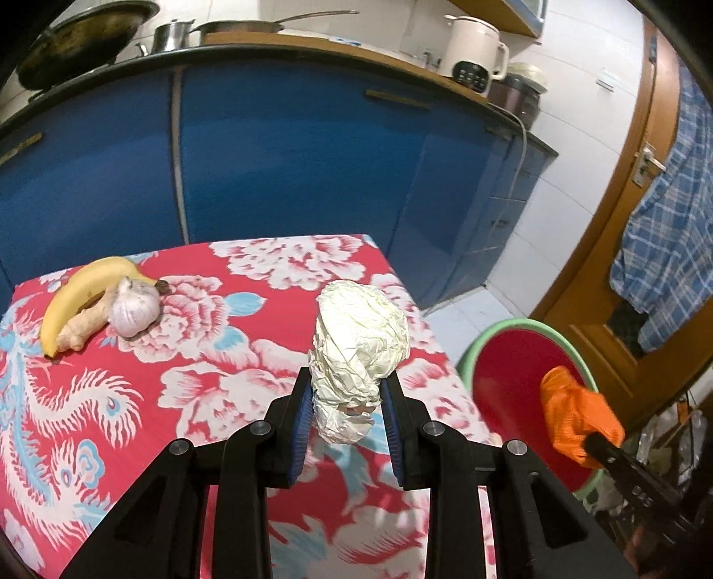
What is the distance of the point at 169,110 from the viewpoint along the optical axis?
0.769 ft

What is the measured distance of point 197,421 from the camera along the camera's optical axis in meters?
0.158

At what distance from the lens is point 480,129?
534 millimetres

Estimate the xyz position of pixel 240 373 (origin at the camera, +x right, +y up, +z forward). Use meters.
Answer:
(-0.083, -0.052, 0.193)

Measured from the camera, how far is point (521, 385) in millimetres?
366

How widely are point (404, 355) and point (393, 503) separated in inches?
4.43

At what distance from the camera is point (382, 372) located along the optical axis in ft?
0.348

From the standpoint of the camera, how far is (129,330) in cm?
17.7

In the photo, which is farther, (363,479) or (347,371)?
(363,479)

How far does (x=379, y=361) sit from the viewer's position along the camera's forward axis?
0.104m

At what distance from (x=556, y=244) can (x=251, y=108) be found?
1.202m

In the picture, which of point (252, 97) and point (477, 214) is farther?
point (477, 214)

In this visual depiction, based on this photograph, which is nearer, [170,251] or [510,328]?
[170,251]

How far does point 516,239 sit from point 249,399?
1.281m

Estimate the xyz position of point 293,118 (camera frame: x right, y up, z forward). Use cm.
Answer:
(-8.6, 28.3, 34.3)

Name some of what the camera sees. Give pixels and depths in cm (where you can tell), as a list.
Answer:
- garlic bulb (134, 304): 17.6 cm
- banana (76, 302)
- bench (187, 356): 19.1 cm
- crumpled white paper ball (359, 339): 10.0 cm

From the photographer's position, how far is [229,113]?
287 millimetres

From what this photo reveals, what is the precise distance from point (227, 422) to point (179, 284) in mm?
159
